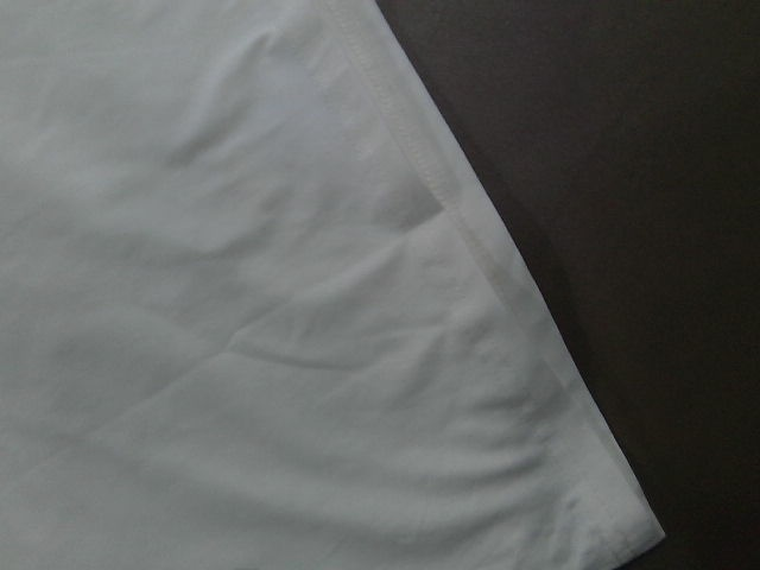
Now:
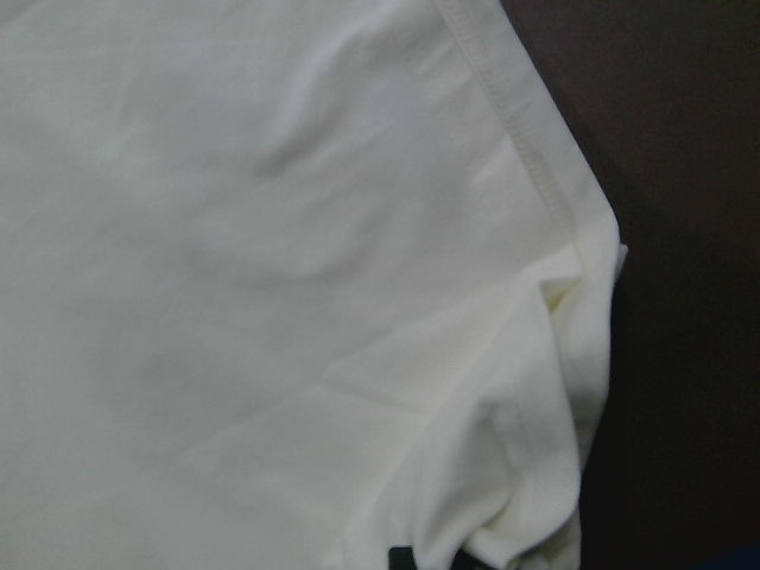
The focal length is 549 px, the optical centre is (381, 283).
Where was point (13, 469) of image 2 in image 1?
out of view
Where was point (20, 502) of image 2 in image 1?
out of view
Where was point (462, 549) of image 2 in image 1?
out of view
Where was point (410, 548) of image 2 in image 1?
out of view
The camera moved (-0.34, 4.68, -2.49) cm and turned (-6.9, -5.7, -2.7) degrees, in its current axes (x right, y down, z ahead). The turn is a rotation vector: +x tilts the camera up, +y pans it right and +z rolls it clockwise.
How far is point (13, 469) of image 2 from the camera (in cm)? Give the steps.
Match in image 1: out of view, so can't triangulate
Depth by eye ≈ 24.7 cm
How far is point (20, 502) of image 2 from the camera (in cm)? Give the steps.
Match in image 1: out of view, so can't triangulate
Depth by eye ≈ 24.5 cm
